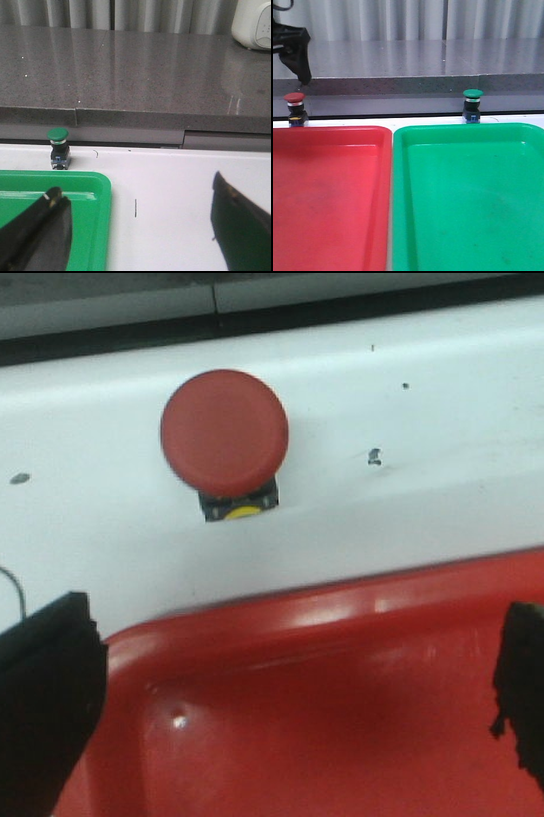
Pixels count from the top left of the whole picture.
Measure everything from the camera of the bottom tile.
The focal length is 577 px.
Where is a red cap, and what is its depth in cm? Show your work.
Location: (223, 431)
Endpoints: (160, 433), (286, 433)
Size in pixels = 286 - 160 = 126 px
True size ≈ 3.9 cm
Depth = focal length · true size / size in pixels = 577 · 3.9 / 126 = 17.9 cm
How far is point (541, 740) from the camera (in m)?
0.089
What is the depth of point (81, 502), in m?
0.243
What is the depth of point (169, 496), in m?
0.245
